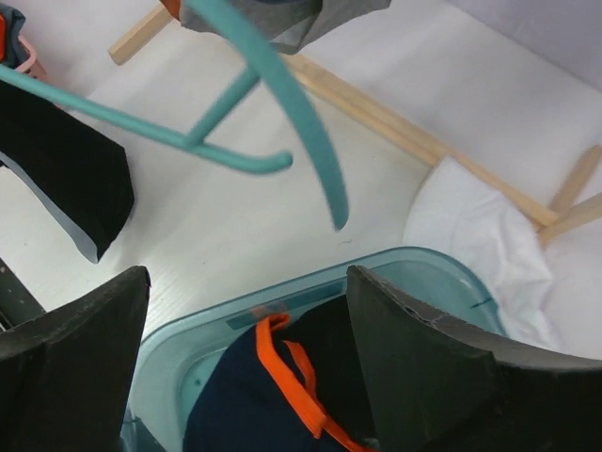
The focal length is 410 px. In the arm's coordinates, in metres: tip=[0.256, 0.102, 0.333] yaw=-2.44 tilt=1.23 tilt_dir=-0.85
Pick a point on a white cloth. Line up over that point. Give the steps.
White cloth: at (484, 245)
Where the gripper would land: (264, 337)
Gap right in the picture ≈ 0.247 m
Gap up in the picture ≈ 0.100 m
Picture right, in the arm's axes = (cos(yaw), sin(yaw)) = (cos(-2.44), sin(-2.44)) = (-0.764, -0.645)
Picture up, in the arm's axes = (-sin(yaw), cos(yaw)) = (0.645, -0.764)
Move = gap right · picture right + gap up · picture up = 0.247 · (-0.764, -0.645) + 0.100 · (0.645, -0.764) = (-0.124, -0.236) m
New position = tip + move = (0.256, 0.102) + (-0.124, -0.236) = (0.132, -0.134) m
Length of the move = √((-0.124)² + (-0.236)²) = 0.267 m
Lined up before moving (within 0.02 m)? 0.267 ≥ 0.02, so no
